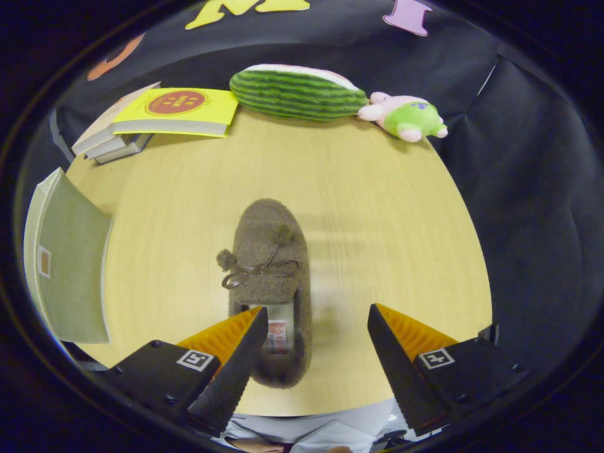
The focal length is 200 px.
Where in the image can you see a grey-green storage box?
[72,258]

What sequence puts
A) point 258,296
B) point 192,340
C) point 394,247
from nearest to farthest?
point 192,340 → point 258,296 → point 394,247

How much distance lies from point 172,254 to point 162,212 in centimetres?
8.6

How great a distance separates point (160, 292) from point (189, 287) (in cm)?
5.0

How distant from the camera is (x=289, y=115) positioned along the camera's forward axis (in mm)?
356

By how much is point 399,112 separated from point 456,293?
0.410m

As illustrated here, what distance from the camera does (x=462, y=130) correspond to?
543 millimetres

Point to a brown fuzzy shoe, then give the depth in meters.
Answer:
[270, 264], 0.187 meters

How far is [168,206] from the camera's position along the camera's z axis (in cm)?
27.4

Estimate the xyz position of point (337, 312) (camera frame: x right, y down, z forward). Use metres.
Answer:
(0.042, 0.122, 0.227)

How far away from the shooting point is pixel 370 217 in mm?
307

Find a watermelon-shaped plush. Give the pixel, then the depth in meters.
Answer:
(297, 94), 0.292 meters

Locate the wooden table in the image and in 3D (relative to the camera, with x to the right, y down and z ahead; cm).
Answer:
(385, 208), at (14.0, -3.5, 32.0)

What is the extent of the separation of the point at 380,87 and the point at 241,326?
774 millimetres

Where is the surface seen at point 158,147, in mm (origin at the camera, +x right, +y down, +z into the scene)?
(-326, -203, 333)

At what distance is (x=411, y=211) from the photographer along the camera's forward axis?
327mm

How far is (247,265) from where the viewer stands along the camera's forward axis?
0.182 meters

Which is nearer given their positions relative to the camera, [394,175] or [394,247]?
[394,247]

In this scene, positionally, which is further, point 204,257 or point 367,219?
point 367,219

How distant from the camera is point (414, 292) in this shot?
251 mm

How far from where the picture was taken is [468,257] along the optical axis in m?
0.299
